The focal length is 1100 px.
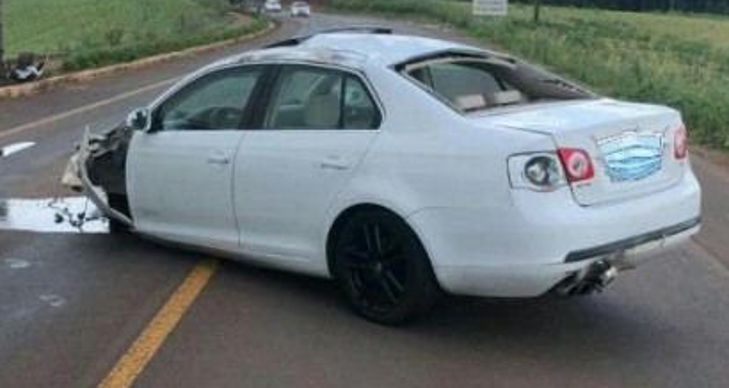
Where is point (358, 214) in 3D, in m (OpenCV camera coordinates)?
(-0.03, 0.11, 5.91)

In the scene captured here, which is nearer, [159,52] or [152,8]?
[159,52]

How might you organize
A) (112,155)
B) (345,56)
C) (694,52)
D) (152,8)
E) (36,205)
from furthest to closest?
(152,8)
(694,52)
(36,205)
(112,155)
(345,56)

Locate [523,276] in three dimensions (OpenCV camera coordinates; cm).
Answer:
(77, 40, 533)

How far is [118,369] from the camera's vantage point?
5.13 m

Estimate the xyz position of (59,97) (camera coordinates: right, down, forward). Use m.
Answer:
(-5.56, -1.77, 19.78)

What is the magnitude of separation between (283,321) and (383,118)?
122 centimetres

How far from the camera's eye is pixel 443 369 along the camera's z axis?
17.3 ft

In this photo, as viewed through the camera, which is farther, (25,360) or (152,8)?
(152,8)

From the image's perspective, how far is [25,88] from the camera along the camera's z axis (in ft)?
66.8

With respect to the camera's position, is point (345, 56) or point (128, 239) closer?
point (345, 56)

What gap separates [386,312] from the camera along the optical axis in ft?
19.2

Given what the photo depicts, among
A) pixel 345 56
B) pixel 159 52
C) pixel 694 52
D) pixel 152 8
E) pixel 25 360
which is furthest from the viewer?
pixel 152 8

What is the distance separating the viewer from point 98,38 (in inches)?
1483

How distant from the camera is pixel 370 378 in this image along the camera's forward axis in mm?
5120

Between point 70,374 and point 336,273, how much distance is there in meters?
1.64

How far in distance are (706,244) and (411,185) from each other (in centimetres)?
363

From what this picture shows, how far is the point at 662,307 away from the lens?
652 centimetres

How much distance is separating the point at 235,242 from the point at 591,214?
2.28 m

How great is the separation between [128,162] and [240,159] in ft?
3.89

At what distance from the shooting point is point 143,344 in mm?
5502

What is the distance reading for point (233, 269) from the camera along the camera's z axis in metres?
7.00

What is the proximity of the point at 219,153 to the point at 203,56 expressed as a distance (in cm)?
2908
